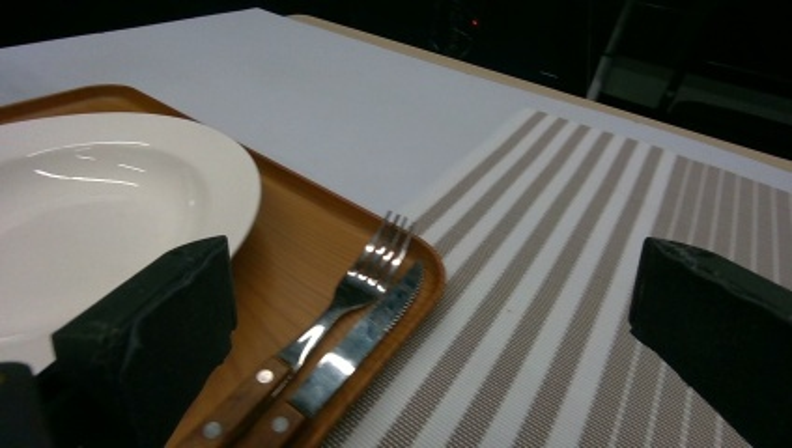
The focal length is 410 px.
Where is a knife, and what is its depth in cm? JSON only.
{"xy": [296, 409], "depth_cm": 16.4}
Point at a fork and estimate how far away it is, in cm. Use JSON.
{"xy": [367, 280], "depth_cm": 22.3}
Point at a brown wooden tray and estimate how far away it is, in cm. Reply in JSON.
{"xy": [312, 230], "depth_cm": 25.5}
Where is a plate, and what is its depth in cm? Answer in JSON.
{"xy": [127, 183], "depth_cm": 26.6}
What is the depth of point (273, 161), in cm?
29.5
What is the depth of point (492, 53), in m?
1.799
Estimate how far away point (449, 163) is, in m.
0.338
